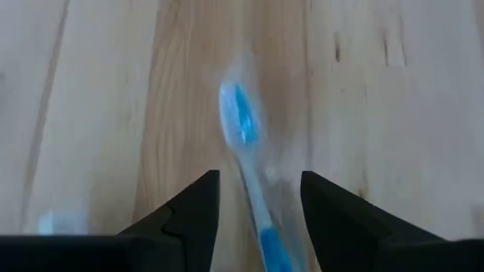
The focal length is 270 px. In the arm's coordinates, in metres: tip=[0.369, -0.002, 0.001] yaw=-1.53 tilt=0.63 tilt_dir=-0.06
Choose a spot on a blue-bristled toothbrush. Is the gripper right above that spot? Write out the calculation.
Blue-bristled toothbrush: pixel (241, 125)
Where the gripper would land: (256, 182)
Offset right in the picture ≈ -0.007 m
Offset up in the picture ≈ 0.026 m
Picture right, in the arm's axes = (cos(yaw), sin(yaw)) = (cos(-1.53), sin(-1.53)) = (0.041, -0.999)
Picture up, in the arm's axes = (-sin(yaw), cos(yaw)) = (0.999, 0.041)
Move = offset right × picture right + offset up × picture up = -0.007 × (0.041, -0.999) + 0.026 × (0.999, 0.041) = (0.026, 0.008) m
Goal = tip + move = (0.369, -0.002) + (0.026, 0.008) = (0.395, 0.006) m
Length of the move = √(0.026² + 0.008²) = 0.027 m
Lined up (within 0.02 m)? 0.027 ≥ 0.02, so no
